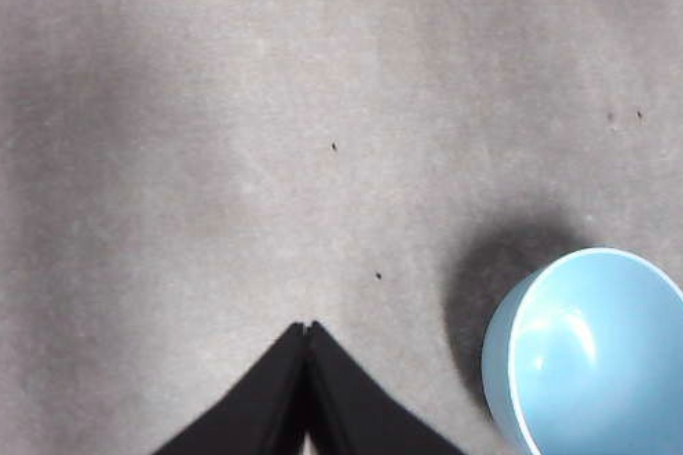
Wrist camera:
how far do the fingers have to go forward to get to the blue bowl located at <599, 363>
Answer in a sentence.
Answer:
Counting only the direction the gripper points, the blue bowl located at <599, 363> is ahead of the jaw tips by 18.2 centimetres.
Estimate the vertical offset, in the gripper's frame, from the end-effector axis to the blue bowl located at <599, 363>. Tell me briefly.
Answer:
You'd move 12.6 centimetres down.
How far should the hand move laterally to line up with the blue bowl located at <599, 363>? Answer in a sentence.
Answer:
The horizontal offset in the image from the tool tip to the blue bowl located at <599, 363> is 16.3 centimetres right.
